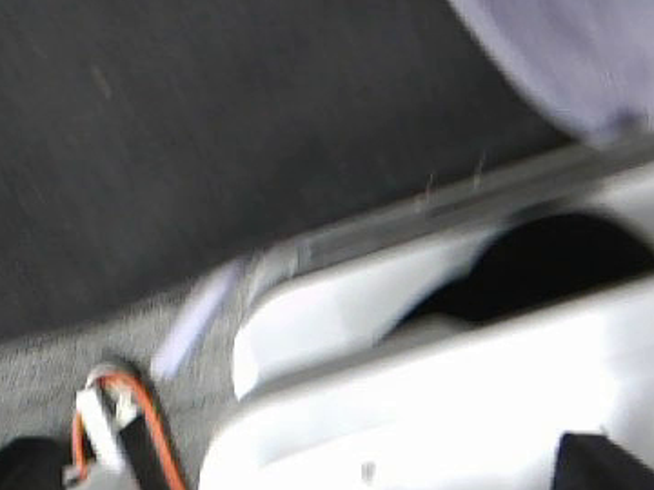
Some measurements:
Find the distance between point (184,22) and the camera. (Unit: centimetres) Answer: 23.4 centimetres.
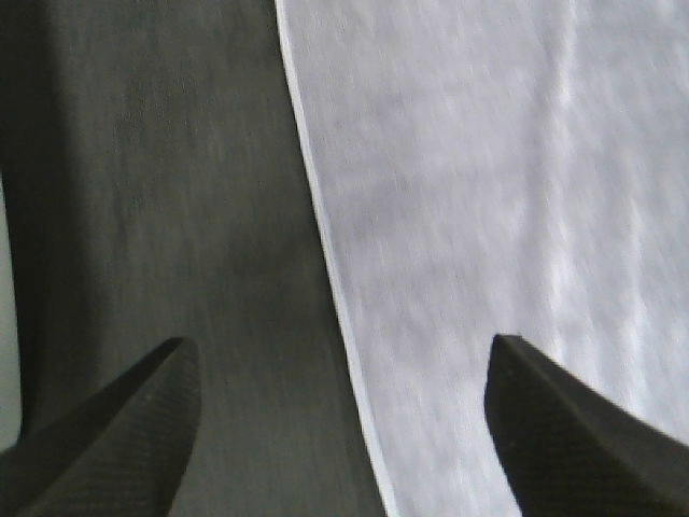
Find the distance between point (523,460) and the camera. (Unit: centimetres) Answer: 10.2 centimetres.
